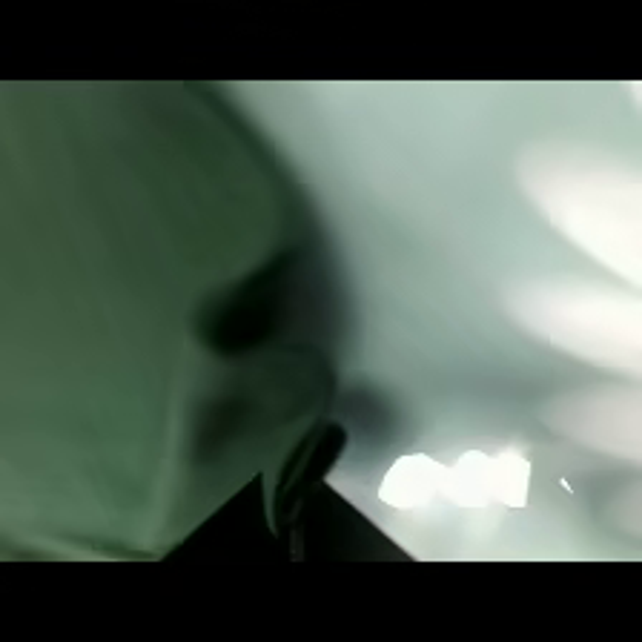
How far does the point at 279,170 lie from the point of view of this shot, in cm? Round it.
16cm from the camera.

What's the depth of the point at 554,359 in this frame, in cm? Round it.
Its depth is about 14cm.

I'd like to know the distance between the point at 437,276 and the point at 554,359. Measure in cm. Round it.
Estimated: 3cm.

